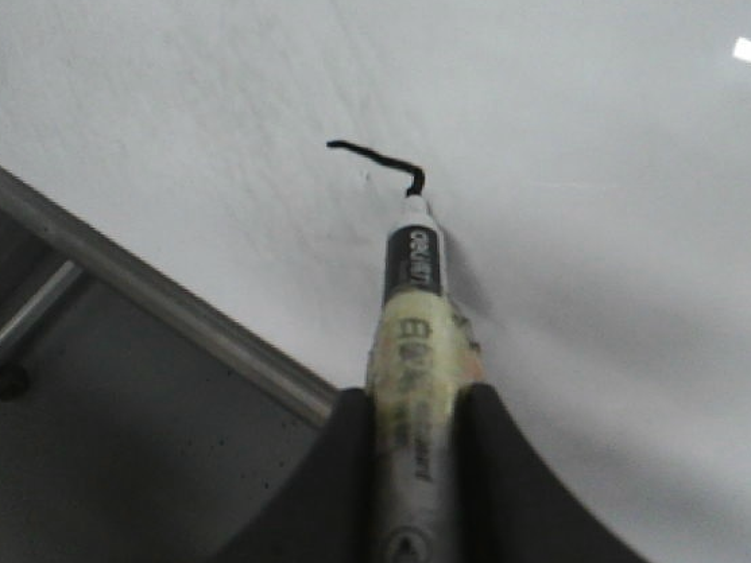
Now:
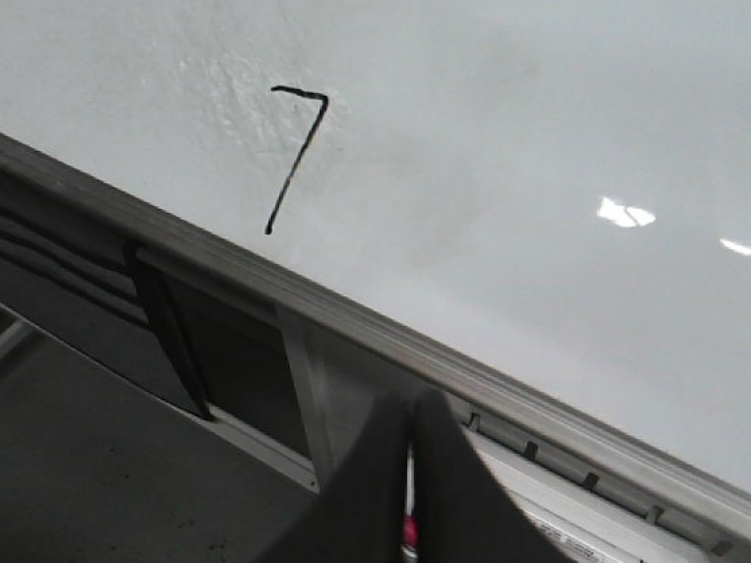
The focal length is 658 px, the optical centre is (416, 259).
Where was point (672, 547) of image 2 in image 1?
out of view
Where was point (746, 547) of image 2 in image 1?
out of view
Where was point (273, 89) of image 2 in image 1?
[330, 145]
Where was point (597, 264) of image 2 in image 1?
out of view
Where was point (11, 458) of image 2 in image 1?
[116, 353]
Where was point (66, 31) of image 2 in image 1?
[21, 17]
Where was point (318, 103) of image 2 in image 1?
[407, 178]
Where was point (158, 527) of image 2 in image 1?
[259, 428]
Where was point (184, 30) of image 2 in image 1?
[183, 29]
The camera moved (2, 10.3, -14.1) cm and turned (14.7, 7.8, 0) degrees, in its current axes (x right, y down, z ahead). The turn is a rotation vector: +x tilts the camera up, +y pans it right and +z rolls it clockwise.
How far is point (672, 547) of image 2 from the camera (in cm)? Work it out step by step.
Match in image 1: out of view, so can't triangulate
Depth by eye ≈ 39.7 cm
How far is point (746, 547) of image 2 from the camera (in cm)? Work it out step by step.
Match in image 1: out of view, so can't triangulate
Depth by eye ≈ 27.8 cm
